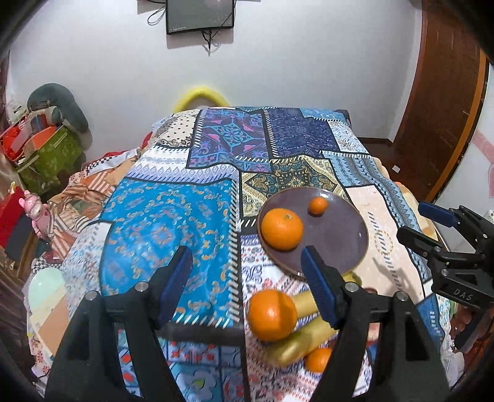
the patchwork blue cloth at [166, 213] camera depth - 29.4 cm.
the large orange mandarin at [282, 229] camera depth - 25.9 cm.
the round purple-grey plate at [339, 241] camera depth - 29.1 cm.
the small orange mandarin at [317, 205] camera depth - 31.3 cm.
the large orange mandarin at [282, 229] grasp width - 6.4 cm.
